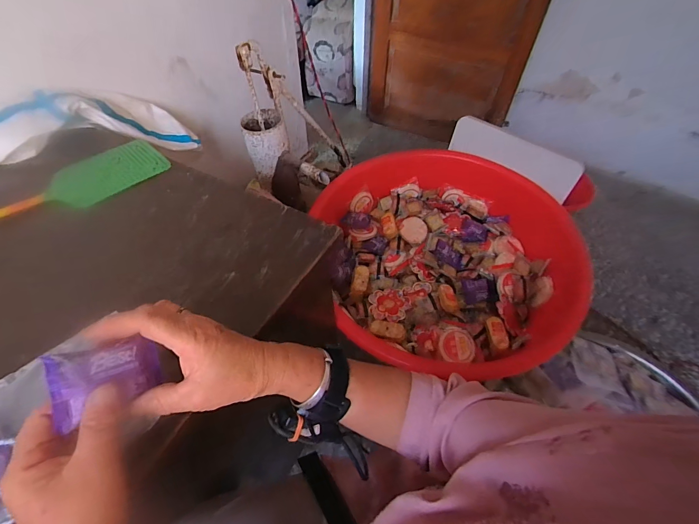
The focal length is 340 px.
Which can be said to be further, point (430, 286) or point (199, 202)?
point (430, 286)

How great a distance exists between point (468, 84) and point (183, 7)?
48.64 inches

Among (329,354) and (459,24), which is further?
(459,24)

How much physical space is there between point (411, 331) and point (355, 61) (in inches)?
64.84

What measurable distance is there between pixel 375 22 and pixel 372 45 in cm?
9.8

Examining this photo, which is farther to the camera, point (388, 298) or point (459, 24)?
point (459, 24)

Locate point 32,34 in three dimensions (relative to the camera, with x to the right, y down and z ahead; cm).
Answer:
(-59.0, -42.5, 63.7)

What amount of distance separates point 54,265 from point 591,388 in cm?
110.4

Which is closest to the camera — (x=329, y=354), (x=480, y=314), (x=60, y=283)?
(x=329, y=354)

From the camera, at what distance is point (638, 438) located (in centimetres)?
19.6

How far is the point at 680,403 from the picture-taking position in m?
0.81

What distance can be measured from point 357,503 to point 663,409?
830 mm

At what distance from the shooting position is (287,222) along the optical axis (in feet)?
1.63

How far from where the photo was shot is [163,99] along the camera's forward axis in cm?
84.2

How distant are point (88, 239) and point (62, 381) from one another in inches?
11.71

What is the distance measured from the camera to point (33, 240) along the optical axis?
48.1cm

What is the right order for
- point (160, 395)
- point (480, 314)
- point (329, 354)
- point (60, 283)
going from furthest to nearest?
point (480, 314) → point (60, 283) → point (329, 354) → point (160, 395)

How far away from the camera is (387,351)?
24.93 inches

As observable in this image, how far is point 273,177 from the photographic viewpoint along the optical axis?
900 mm

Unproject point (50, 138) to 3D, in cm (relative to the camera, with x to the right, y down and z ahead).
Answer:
(-53.1, -21.9, 60.7)

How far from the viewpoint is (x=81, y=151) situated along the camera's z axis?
2.133 ft

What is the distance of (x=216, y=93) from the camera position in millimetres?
980

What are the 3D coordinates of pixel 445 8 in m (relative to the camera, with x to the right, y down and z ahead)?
(0.402, -1.063, 1.433)
